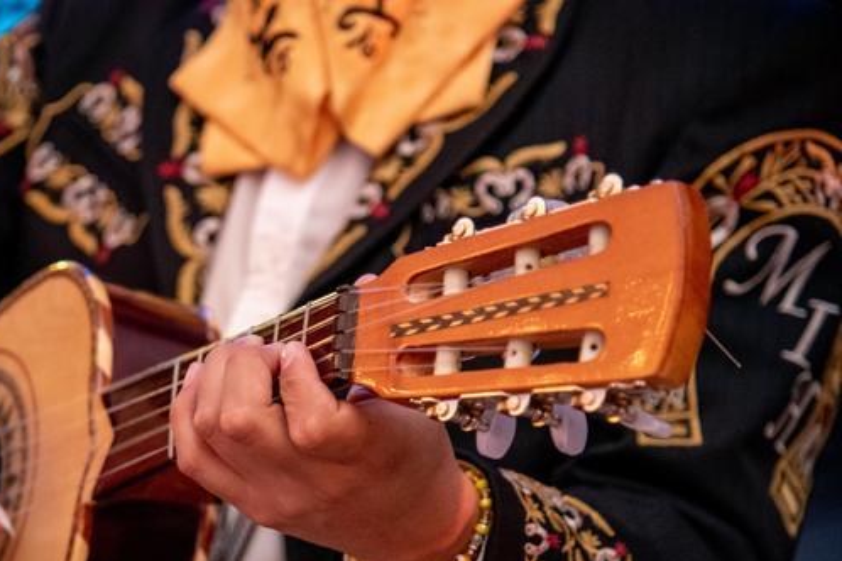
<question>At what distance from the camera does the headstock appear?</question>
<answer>About 85.2 cm.</answer>
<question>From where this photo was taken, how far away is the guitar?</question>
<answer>About 116.5 cm.</answer>
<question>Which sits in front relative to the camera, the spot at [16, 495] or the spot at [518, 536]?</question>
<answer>The spot at [518, 536].</answer>
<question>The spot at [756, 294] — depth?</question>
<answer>About 109.6 cm.</answer>
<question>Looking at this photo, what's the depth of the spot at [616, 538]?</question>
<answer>About 105.7 cm.</answer>
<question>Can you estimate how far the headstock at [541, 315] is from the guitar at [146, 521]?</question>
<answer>About 37.4 cm.</answer>
